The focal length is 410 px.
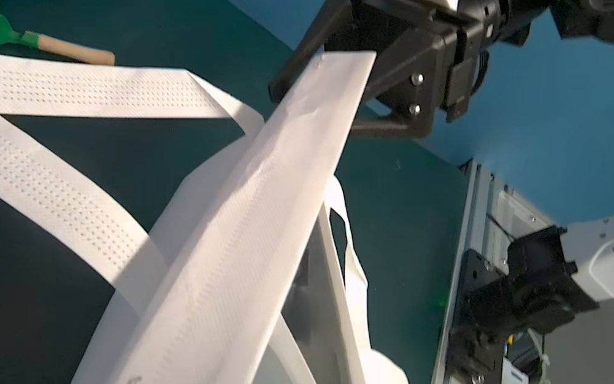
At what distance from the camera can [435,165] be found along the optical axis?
2.365 ft

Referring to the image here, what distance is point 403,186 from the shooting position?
0.649m

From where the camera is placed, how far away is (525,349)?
57.0 cm

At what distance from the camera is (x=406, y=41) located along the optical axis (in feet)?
0.806

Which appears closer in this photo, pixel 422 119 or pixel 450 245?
pixel 422 119

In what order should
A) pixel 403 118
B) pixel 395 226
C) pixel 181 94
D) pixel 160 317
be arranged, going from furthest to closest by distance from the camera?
pixel 395 226, pixel 403 118, pixel 181 94, pixel 160 317

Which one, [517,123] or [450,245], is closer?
[450,245]

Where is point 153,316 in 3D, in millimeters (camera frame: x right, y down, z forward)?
(-49, 37, 126)

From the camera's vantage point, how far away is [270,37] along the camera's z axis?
0.672m

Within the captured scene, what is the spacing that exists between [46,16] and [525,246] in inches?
24.86

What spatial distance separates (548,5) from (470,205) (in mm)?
431

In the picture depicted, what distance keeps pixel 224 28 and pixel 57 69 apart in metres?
0.508

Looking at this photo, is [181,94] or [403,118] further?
[403,118]

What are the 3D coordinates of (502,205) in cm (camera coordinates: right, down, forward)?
(31.8, 1.9, 75.1)

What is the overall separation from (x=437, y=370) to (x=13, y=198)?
483 mm

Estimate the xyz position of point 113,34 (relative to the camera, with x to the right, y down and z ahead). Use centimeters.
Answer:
(-26.0, -19.7, 50.8)

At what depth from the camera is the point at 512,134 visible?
0.740 m

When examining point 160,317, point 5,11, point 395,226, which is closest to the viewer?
point 160,317

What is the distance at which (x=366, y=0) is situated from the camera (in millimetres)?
278

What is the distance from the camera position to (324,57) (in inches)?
8.65

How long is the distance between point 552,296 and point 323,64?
0.398 m

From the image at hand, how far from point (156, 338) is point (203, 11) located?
59.8 centimetres

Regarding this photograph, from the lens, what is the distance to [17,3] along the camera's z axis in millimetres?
453
